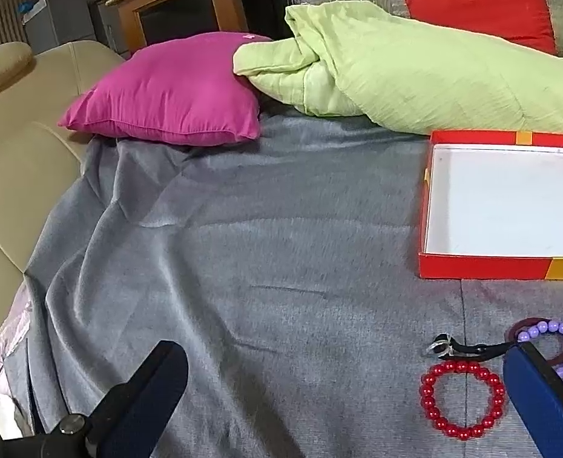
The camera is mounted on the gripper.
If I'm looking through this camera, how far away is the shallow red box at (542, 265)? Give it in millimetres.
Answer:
265 mm
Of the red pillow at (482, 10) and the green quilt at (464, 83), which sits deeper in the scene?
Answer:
the red pillow
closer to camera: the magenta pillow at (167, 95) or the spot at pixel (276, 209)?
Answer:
the spot at pixel (276, 209)
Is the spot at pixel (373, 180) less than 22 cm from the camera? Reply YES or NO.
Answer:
NO
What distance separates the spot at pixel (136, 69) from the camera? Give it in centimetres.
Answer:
63.6 cm
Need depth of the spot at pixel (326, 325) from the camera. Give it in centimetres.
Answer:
31.4 cm
